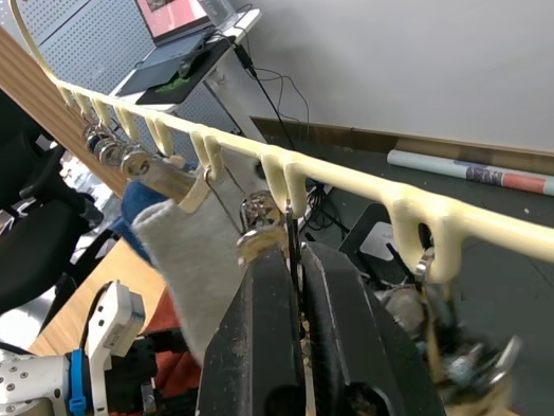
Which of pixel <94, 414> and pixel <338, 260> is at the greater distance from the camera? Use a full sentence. Of pixel <94, 414> and pixel <338, 260>, the one with the larger depth is pixel <94, 414>.
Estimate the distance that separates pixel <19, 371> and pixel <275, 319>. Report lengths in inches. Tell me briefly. Straight-line distance, pixel <19, 371> to pixel <275, 319>: 12.9 inches.
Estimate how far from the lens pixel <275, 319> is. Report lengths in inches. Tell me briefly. The camera sees pixel <275, 319> at a depth of 2.7 inches.
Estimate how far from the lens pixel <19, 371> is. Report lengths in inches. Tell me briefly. Pixel <19, 371> sits 12.0 inches from the camera.
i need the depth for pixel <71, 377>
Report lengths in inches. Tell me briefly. Judging by eye, pixel <71, 377> is 12.1 inches from the camera.
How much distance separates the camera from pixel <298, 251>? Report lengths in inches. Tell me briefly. The depth of pixel <298, 251> is 3.8 inches.
